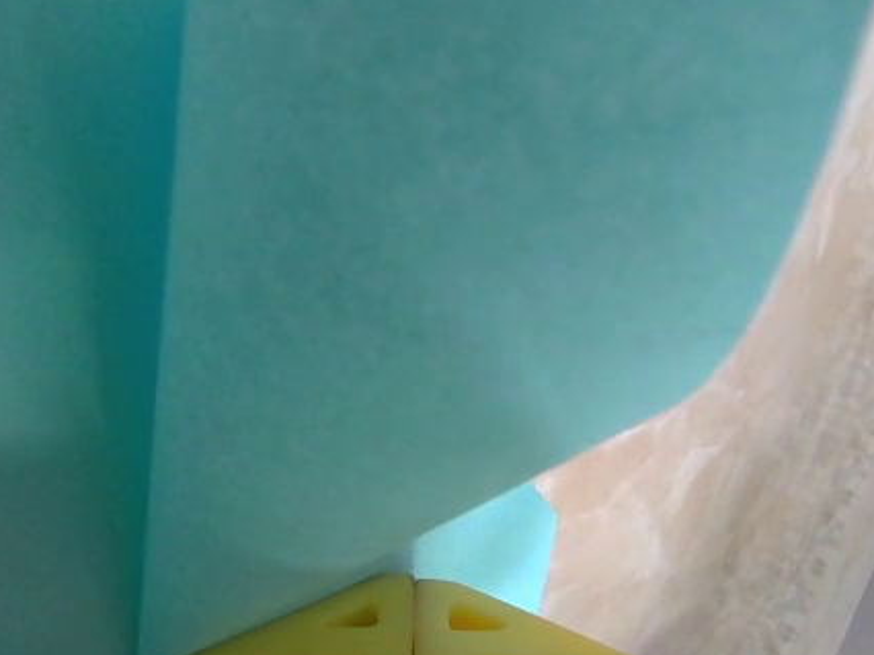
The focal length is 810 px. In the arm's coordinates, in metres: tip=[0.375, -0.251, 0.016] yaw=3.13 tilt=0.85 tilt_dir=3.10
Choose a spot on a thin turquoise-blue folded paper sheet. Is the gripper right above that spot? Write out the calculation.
Thin turquoise-blue folded paper sheet: at (481, 239)
Where the gripper would land: (394, 609)
Gap right in the picture ≈ 0.009 m
Gap up in the picture ≈ 0.044 m
Picture right, in the arm's axes = (cos(yaw), sin(yaw)) = (cos(3.13), sin(3.13)) = (-1.000, 0.012)
Picture up, in the arm's axes = (-sin(yaw), cos(yaw)) = (-0.012, -1.000)
Move = gap right × picture right + gap up × picture up = 0.009 × (-1.000, 0.012) + 0.044 × (-0.012, -1.000) = (-0.010, -0.044) m
Goal = tip + move = (0.375, -0.251) + (-0.010, -0.044) = (0.365, -0.295) m
Distance to move = √((-0.010)² + (-0.044)²) = 0.045 m
Lined up (within 0.02 m)? 0.045 ≥ 0.02, so no
